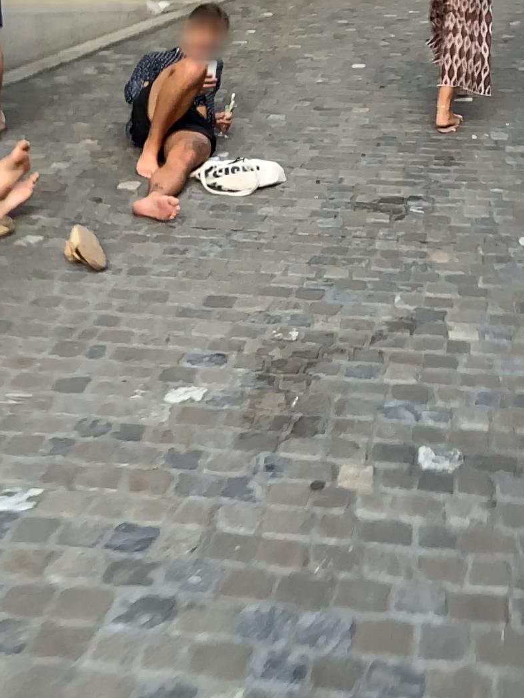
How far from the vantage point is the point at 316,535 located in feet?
7.03

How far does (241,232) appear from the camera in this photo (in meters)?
3.74

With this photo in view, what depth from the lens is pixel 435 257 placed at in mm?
3489

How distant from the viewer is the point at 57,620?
1.91 m

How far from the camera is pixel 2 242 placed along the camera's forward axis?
145 inches

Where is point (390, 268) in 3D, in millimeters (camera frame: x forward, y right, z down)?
(3419, 417, -264)

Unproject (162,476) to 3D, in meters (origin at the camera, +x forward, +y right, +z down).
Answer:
(2.33, -0.22, 0.27)

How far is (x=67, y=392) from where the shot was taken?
8.74 feet

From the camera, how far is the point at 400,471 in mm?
2352

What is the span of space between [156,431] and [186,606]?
2.02 ft

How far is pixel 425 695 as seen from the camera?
5.76ft

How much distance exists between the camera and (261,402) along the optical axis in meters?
2.63

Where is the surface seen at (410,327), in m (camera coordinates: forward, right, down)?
(3.01, 0.42, -0.06)

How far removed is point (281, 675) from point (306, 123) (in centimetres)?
339
